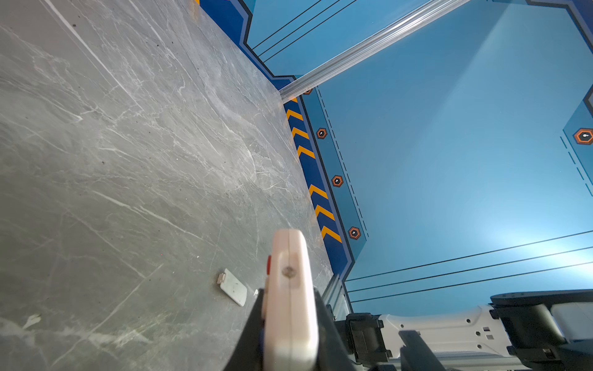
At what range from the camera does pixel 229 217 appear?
33.6 centimetres

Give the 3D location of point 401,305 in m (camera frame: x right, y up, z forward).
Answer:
(0.392, -0.399, 0.718)

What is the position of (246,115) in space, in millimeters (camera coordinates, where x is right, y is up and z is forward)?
(-105, 153, 514)

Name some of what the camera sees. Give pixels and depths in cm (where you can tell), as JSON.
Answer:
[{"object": "remote control", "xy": [291, 256]}, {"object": "small white battery cover", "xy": [233, 286], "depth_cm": 28.8}]

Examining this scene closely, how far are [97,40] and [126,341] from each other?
0.287 meters

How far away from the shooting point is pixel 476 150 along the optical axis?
2.159 feet

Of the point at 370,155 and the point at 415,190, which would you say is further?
the point at 370,155

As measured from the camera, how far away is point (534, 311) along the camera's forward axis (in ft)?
1.056

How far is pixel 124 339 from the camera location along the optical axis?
172mm

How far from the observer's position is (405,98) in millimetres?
750

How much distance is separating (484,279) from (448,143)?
0.404 m

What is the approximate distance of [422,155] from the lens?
0.718 m

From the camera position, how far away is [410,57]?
74.9 centimetres

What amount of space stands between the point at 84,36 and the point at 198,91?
0.515 feet

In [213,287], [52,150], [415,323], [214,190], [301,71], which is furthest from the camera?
[301,71]

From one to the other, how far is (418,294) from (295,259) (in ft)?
2.709

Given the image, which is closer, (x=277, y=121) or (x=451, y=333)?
(x=451, y=333)

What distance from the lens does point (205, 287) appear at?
0.256m
